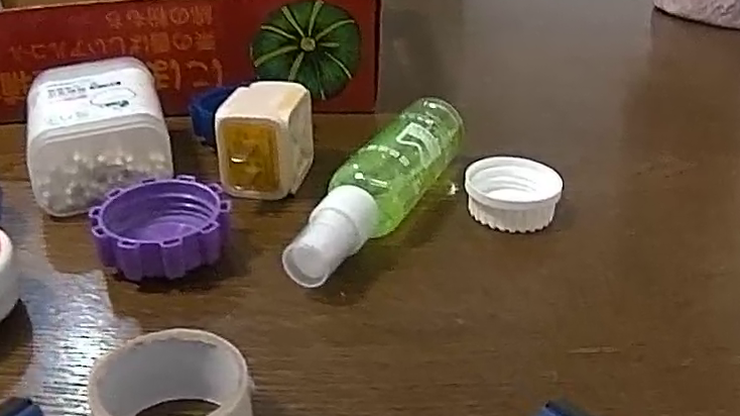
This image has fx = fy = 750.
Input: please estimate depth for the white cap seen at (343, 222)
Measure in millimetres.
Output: The white cap seen at (343, 222) sits about 265 millimetres away.
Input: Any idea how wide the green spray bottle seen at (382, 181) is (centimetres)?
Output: My estimate is 3.3 centimetres.
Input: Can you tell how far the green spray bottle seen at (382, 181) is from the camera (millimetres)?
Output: It's 288 millimetres away.
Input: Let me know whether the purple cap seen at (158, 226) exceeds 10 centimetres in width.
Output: no
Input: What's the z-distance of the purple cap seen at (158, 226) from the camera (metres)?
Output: About 0.288 metres from the camera.
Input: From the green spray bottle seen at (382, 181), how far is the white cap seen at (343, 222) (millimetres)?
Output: Around 32 millimetres, point to point.
